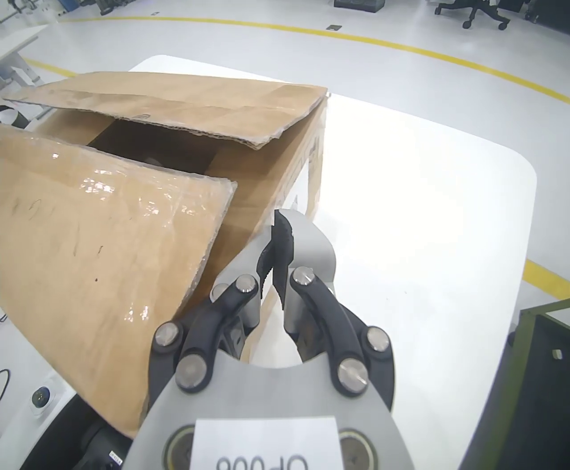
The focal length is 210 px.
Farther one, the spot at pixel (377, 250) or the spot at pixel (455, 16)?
The spot at pixel (455, 16).
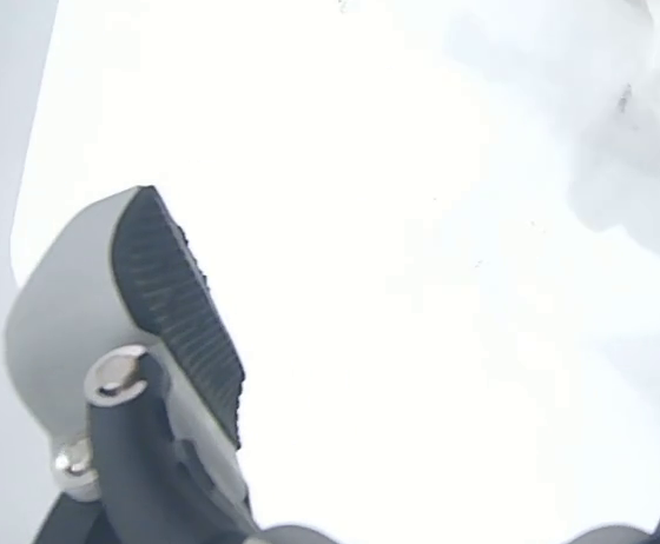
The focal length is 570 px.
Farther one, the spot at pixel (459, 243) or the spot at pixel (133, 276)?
The spot at pixel (459, 243).
